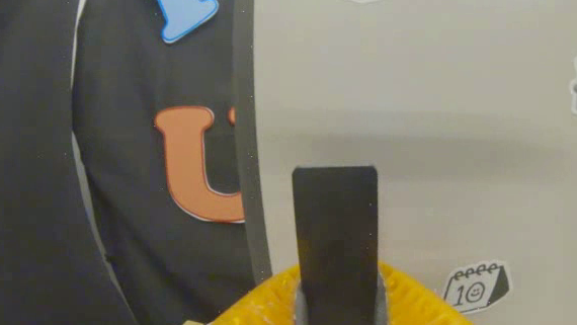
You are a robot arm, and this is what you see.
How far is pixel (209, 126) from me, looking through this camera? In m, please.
Looks like 0.698 metres.
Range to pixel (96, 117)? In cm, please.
Estimated at 75.2 centimetres.
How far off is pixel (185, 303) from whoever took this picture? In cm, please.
78.7 centimetres, roughly.
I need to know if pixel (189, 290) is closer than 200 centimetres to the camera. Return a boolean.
True
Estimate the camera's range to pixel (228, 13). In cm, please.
It's roughly 66.8 centimetres from the lens.
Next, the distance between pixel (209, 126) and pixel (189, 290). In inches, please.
My estimate is 19.3 inches.
